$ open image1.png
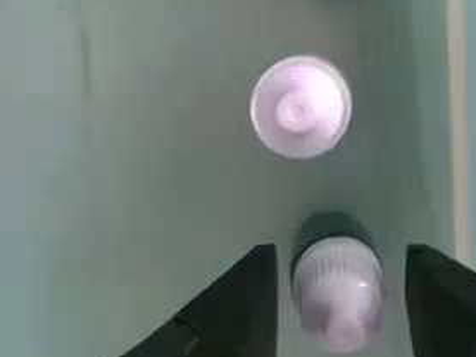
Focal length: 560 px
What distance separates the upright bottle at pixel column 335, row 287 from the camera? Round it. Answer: roughly 9 centimetres
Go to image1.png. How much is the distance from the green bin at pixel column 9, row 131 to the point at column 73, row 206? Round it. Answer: roughly 2 centimetres
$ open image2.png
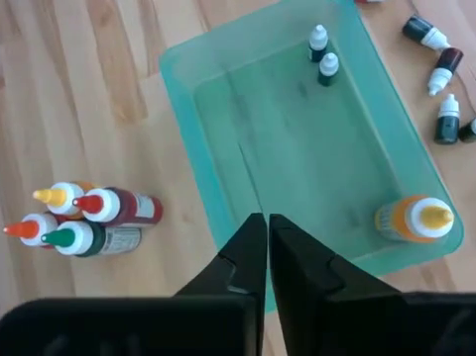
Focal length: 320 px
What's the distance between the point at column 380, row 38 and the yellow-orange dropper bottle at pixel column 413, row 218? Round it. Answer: roughly 22 centimetres
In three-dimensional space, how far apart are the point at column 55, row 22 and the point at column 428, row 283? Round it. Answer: roughly 53 centimetres
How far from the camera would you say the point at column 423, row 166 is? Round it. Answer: roughly 30 centimetres
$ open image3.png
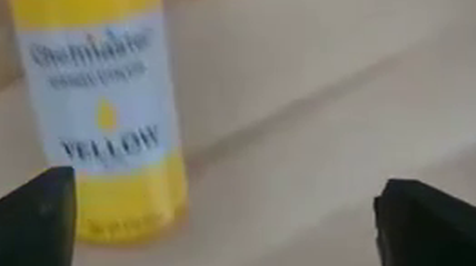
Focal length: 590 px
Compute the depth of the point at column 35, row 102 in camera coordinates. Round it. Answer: roughly 13 centimetres
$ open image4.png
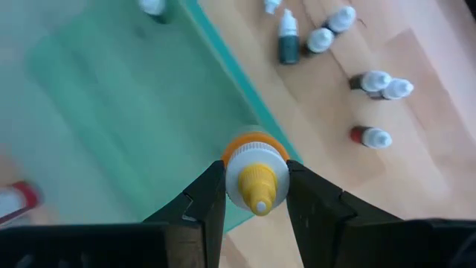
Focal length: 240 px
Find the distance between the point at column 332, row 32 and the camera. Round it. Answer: roughly 22 centimetres
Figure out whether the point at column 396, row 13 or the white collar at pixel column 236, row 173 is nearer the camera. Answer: the white collar at pixel column 236, row 173
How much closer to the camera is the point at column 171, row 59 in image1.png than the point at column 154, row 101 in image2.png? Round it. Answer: 25 centimetres
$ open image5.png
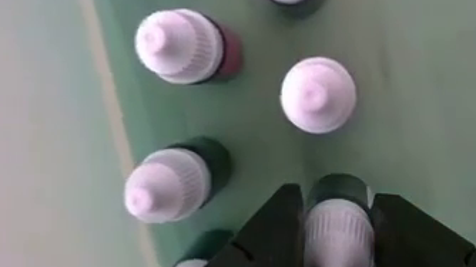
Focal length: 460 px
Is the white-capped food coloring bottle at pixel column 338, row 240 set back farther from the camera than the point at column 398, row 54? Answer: no
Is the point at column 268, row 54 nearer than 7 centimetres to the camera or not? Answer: no
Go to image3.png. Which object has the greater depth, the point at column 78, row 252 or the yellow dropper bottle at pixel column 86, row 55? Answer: the point at column 78, row 252
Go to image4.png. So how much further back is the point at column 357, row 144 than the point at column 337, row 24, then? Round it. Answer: roughly 4 centimetres
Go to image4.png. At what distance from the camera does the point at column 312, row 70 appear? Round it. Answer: roughly 24 centimetres
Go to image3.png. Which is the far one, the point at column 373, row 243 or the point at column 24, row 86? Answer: the point at column 373, row 243
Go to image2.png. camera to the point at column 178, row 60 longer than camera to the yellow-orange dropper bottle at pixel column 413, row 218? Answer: yes
